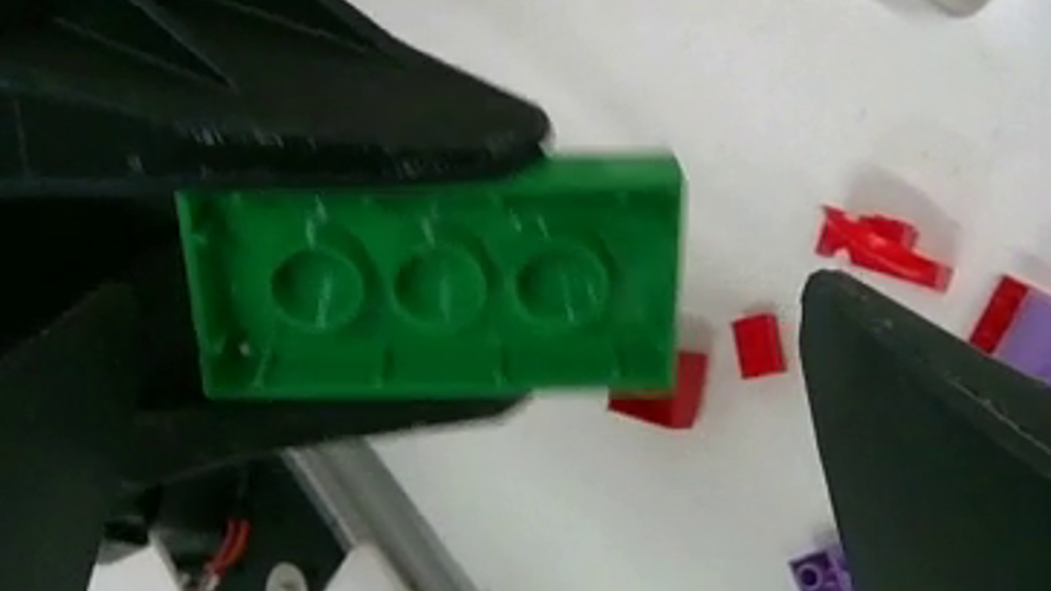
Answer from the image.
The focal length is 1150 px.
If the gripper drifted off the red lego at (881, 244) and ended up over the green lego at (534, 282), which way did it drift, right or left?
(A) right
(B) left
(B) left
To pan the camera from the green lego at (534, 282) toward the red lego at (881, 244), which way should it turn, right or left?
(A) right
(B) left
(A) right
